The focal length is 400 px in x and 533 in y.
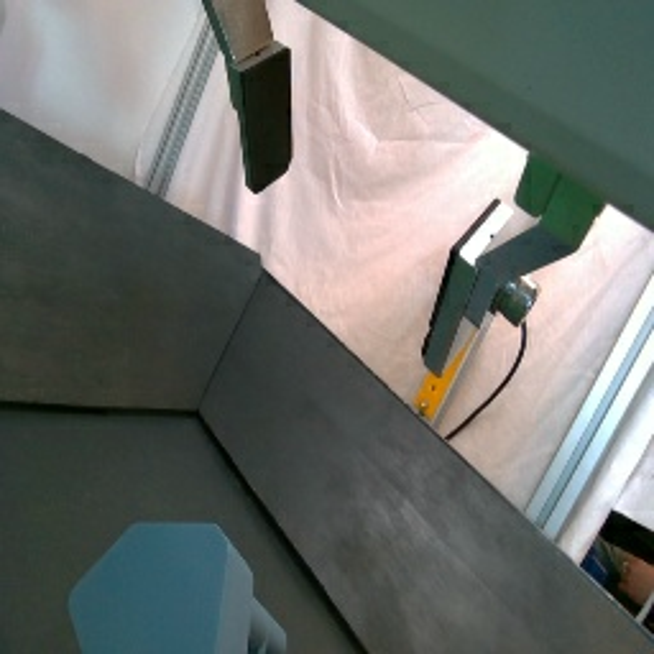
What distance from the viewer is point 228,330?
1.915 ft

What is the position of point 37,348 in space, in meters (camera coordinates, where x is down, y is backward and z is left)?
(0.013, -0.367, 0.262)

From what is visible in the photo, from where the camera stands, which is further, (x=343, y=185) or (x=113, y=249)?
(x=343, y=185)

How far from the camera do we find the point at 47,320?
1.239ft

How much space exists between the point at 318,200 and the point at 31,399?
21.58 inches

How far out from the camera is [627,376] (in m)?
0.451

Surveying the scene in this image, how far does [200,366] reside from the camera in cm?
53.2

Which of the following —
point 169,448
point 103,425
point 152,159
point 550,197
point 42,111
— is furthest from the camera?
point 152,159

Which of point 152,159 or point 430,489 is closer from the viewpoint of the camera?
point 430,489

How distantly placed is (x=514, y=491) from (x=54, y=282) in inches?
22.47

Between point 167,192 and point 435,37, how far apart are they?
100.7 cm

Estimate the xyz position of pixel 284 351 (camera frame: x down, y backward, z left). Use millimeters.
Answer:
(23, -567, 49)

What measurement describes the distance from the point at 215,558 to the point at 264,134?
0.414ft

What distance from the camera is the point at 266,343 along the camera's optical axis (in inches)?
22.68

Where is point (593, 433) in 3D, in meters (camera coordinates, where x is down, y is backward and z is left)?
(0.091, -0.466, -0.323)

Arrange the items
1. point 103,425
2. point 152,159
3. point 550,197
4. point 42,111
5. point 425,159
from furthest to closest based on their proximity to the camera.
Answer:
point 152,159
point 42,111
point 425,159
point 103,425
point 550,197

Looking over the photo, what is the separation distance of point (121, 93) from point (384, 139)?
0.630 m

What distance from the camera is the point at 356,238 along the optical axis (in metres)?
0.722

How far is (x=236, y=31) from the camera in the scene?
131mm

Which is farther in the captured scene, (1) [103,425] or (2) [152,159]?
(2) [152,159]

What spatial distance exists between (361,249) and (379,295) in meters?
0.088

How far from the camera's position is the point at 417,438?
0.491 meters

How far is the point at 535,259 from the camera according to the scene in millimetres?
92
